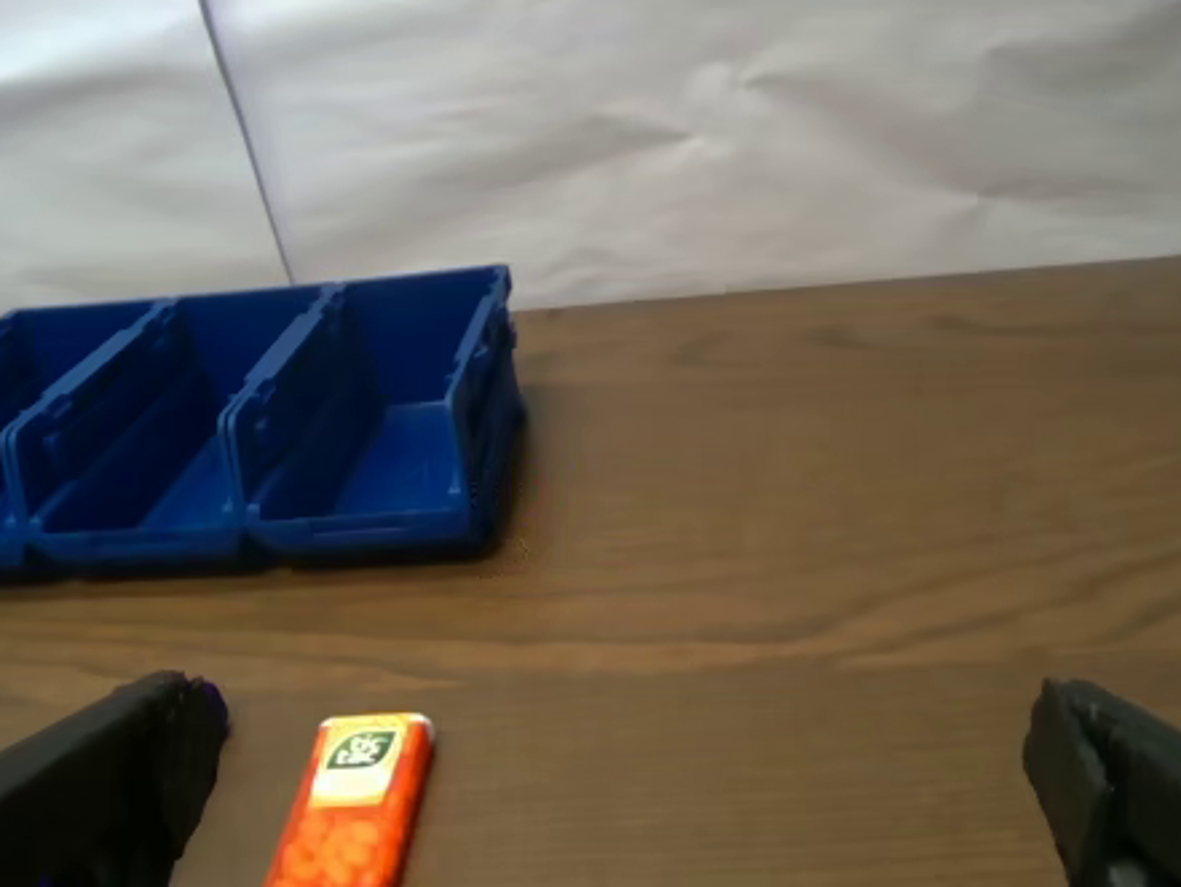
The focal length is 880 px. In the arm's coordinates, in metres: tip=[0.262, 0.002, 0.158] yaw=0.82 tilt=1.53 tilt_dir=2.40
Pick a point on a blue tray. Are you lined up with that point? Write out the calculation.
Blue tray: at (137, 432)
Spot straight below the gripper: below the image
Gap right in the image ≈ -0.275 m
Gap up in the image ≈ 0.304 m
Image right, in the arm's axes = (cos(yaw), sin(yaw)) = (cos(0.82), sin(0.82)) = (0.682, 0.731)
Image up, in the arm's axes = (-sin(yaw), cos(yaw)) = (-0.731, 0.682)
Move = gap right × image right + gap up × image up = -0.275 × (0.682, 0.731) + 0.304 × (-0.731, 0.682) = (-0.410, 0.006) m
Target = tip + move = (0.262, 0.002) + (-0.410, 0.006) = (-0.148, 0.008) m
Length of the move = √((-0.410)² + 0.006²) = 0.410 m
Lined up (within 0.02 m)? 0.410 ≥ 0.02, so no
